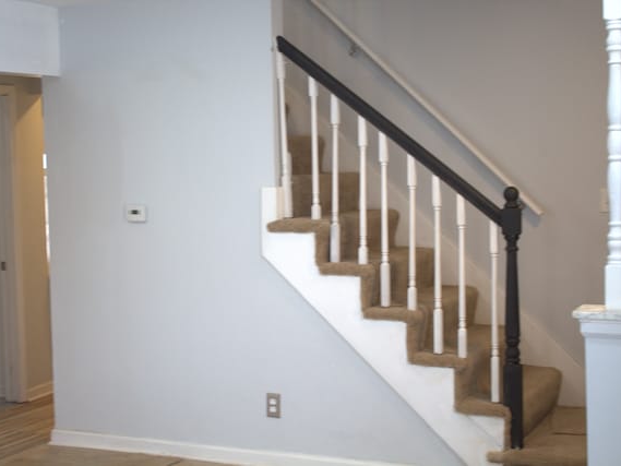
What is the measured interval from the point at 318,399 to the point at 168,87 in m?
1.69

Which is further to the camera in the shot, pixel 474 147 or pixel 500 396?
pixel 474 147

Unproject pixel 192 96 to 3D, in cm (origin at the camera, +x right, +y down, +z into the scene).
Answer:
(-58, -67, 454)

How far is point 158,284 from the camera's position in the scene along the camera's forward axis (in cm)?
469

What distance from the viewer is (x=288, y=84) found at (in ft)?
17.5

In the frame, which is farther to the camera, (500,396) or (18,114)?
(18,114)

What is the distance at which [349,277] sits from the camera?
4.20 metres

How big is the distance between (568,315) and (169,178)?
2.10 metres

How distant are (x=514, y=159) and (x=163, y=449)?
91.0 inches

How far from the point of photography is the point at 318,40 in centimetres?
524

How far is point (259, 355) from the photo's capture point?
14.7 feet

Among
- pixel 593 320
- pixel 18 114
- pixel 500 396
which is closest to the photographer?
pixel 593 320

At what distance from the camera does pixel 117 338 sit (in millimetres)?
4812

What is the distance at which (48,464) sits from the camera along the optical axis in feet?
15.1

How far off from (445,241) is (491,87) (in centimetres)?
83

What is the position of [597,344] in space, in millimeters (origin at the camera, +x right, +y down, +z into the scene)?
(914, 354, 2965)

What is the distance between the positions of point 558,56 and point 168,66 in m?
1.92

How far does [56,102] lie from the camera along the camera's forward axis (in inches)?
193

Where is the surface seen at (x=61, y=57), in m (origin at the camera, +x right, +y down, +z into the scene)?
(-1.31, -0.92, 4.87)

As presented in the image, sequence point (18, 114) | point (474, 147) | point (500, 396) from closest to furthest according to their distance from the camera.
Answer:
point (500, 396)
point (474, 147)
point (18, 114)

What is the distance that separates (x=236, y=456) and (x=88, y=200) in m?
1.53

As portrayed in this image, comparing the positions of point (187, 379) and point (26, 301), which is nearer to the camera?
point (187, 379)

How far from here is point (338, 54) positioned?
5.17 meters
